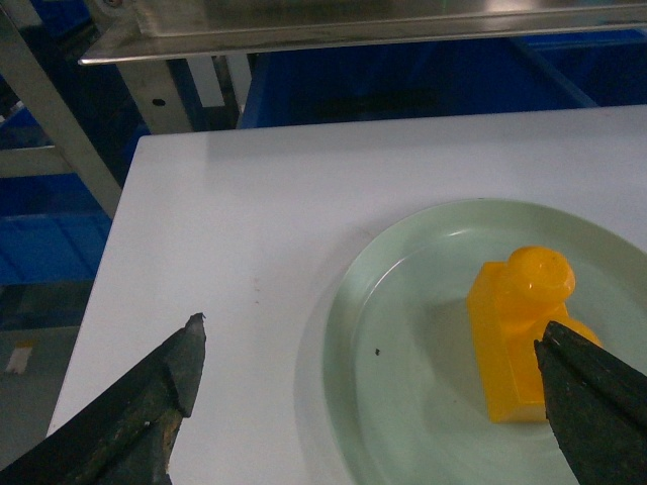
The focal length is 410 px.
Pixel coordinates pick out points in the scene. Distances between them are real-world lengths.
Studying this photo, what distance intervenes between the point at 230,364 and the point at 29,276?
822mm

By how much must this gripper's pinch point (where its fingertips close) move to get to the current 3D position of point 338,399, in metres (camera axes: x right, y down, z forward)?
(-0.007, 0.045, 0.085)

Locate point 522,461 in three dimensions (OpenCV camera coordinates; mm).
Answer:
(79, 88, 171)

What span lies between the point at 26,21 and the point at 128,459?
0.401 m

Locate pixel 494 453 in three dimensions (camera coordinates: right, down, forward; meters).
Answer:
(0.068, 0.086, 0.173)

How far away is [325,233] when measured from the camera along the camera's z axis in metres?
0.249

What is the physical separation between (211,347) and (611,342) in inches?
7.77

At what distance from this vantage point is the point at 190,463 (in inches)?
7.02

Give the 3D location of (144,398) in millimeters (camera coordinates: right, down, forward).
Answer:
(-35, 27, 75)

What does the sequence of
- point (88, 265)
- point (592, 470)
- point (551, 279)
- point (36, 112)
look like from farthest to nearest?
point (88, 265) → point (36, 112) → point (551, 279) → point (592, 470)

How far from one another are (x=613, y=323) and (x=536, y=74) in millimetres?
365

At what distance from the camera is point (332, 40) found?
0.768 feet

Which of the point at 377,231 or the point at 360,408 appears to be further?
the point at 377,231

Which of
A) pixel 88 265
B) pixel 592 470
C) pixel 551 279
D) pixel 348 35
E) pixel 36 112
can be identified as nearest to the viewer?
pixel 592 470

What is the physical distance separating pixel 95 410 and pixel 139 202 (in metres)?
0.230

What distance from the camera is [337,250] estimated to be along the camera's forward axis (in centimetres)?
24.1

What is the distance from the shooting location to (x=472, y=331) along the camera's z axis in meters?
0.203

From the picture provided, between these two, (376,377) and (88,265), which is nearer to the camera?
(376,377)

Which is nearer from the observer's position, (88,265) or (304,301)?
(304,301)

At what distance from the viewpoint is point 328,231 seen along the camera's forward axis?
9.84 inches

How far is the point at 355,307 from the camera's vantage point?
0.702 feet

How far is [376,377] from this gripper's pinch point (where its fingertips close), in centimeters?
10.0

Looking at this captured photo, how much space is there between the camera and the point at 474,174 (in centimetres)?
27.7

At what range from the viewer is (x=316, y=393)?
0.192 metres

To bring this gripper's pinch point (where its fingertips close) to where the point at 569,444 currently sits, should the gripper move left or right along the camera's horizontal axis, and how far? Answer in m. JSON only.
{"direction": "right", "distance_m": 0.040}

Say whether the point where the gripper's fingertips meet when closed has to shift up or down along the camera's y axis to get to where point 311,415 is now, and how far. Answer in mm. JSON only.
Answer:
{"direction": "down", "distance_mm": 53}

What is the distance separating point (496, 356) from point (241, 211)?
17.3cm
